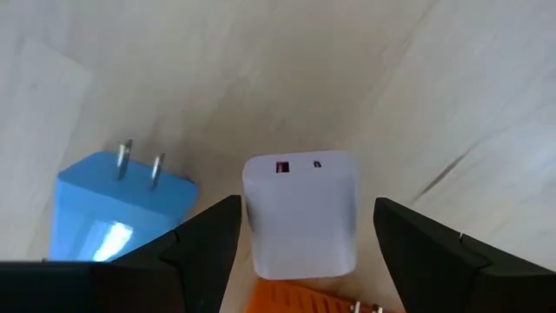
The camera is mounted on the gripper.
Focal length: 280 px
Must the blue plug block @ [117, 209] go left or right to be in the horizontal centre of the picture?

Right

Moving the white charger block @ [300, 213] horizontally to reach the blue plug block @ [117, 209]: right or left?

Left

